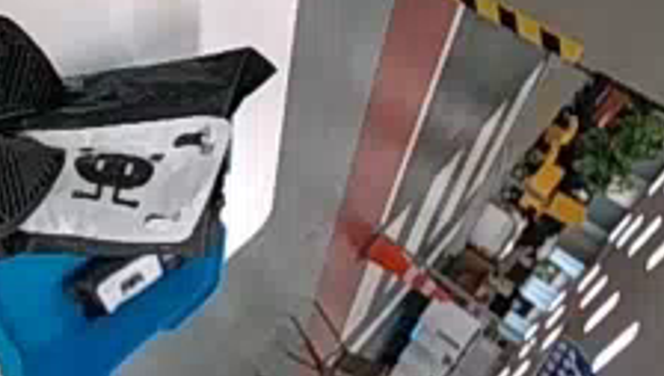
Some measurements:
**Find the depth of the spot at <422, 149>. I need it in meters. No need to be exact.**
4.82 meters

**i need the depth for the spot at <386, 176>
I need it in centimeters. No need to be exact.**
450 centimeters

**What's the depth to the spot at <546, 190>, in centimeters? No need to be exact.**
994 centimeters

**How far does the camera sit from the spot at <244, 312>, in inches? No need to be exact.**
154 inches

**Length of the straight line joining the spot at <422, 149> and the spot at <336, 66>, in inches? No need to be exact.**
84 inches

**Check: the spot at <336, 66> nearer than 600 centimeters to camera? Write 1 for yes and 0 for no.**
1

